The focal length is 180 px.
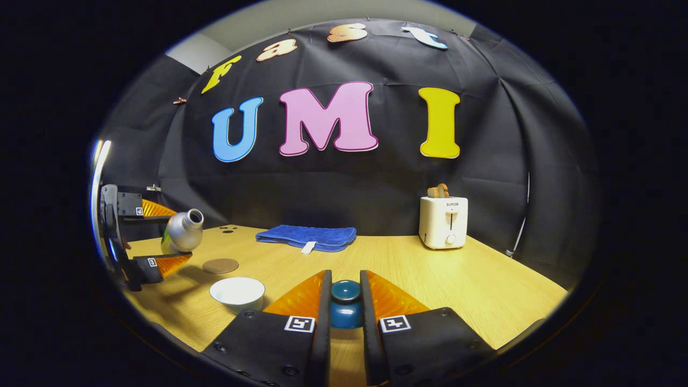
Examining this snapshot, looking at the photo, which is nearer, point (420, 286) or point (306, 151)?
point (420, 286)

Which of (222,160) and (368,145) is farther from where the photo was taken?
(222,160)

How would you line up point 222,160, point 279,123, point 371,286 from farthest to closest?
1. point 222,160
2. point 279,123
3. point 371,286

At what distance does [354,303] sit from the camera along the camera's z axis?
0.099 m

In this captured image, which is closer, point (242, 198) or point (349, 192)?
point (349, 192)

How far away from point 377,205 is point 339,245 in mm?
227

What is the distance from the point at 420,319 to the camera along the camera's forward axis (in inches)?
2.29

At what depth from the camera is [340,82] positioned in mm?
542

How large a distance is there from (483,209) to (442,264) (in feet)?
1.200

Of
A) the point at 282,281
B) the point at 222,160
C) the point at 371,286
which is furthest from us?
the point at 222,160

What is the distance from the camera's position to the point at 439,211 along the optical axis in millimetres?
403

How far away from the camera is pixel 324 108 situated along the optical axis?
0.578m

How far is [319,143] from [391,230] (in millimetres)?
474

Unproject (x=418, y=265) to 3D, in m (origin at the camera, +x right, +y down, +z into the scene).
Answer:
(0.176, 0.182, 0.357)

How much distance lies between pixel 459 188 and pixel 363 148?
0.390m

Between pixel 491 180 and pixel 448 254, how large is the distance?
1.240ft

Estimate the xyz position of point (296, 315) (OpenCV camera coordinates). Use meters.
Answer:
(-0.027, 0.075, 0.073)

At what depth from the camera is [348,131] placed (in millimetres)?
587

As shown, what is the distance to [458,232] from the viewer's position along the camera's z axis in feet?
1.244

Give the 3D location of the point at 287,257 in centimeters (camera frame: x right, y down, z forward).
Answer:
(-17.0, 19.8, 46.4)

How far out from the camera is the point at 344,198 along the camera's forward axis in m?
0.662

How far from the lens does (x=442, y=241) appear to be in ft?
1.317

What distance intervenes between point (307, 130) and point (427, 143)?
0.449 metres
